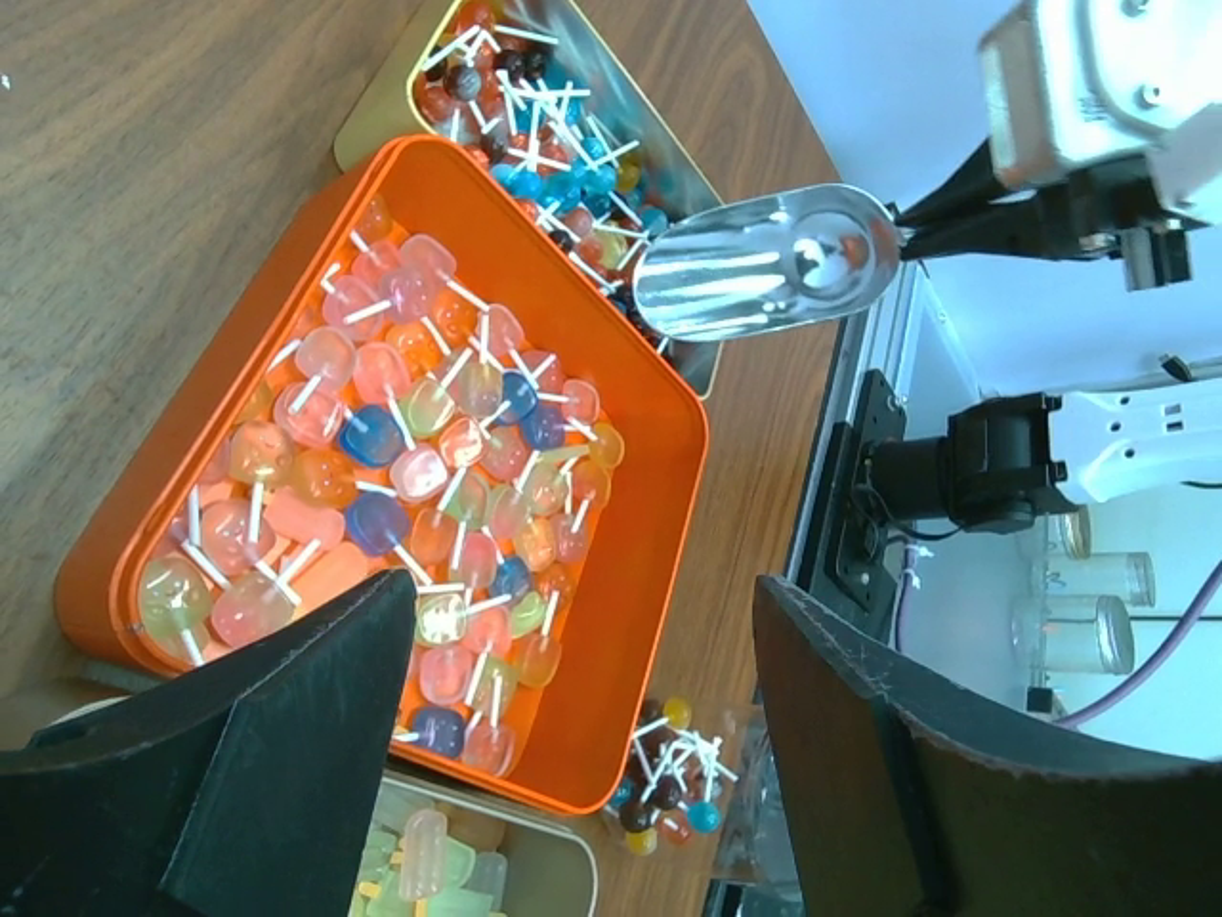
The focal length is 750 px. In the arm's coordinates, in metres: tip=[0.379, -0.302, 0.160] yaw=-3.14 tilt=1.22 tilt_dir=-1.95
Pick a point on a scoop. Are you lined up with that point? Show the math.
Scoop: at (804, 256)
Spot straight below the gripper: (289, 600)
Error right in the picture ≈ 0.168 m
Error up in the picture ≈ 0.151 m
Picture right, in the arm's axes = (cos(yaw), sin(yaw)) = (cos(-3.14), sin(-3.14)) = (-1.000, -0.002)
Picture up, in the arm's axes = (-sin(yaw), cos(yaw)) = (0.002, -1.000)
Move = error right * picture right + error up * picture up = 0.168 * (-1.000, -0.002) + 0.151 * (0.002, -1.000) = (-0.168, -0.151) m
Goal = tip + move = (0.379, -0.302) + (-0.168, -0.151) = (0.211, -0.453) m
Length of the move = sqrt((-0.168)^2 + (-0.151)^2) = 0.226 m
Lined up (within 0.02 m)? 0.226 >= 0.02, so no
